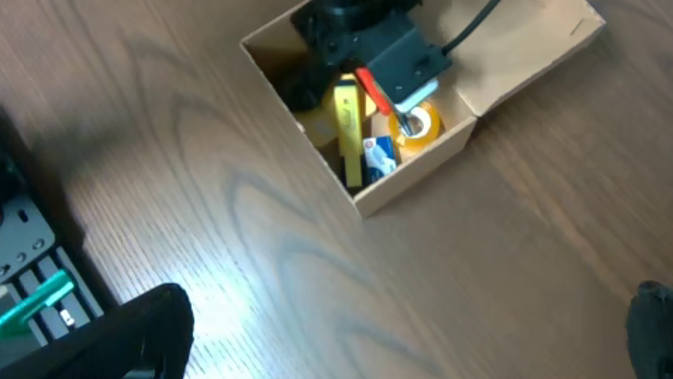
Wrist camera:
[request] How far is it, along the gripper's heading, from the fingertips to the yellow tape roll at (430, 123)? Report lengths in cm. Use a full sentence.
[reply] In the pointing direction, the distance still to close between the jaws and the yellow tape roll at (430, 123) is 37.0cm.
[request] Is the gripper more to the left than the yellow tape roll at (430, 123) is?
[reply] Yes.
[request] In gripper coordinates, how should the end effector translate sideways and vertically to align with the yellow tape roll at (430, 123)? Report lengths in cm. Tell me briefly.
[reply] The gripper should go 2.6cm to the right and 9.9cm down.
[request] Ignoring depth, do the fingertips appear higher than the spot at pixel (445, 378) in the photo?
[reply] Yes.
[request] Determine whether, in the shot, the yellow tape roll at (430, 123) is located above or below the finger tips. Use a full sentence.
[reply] In the shot, the yellow tape roll at (430, 123) is above the finger tips.
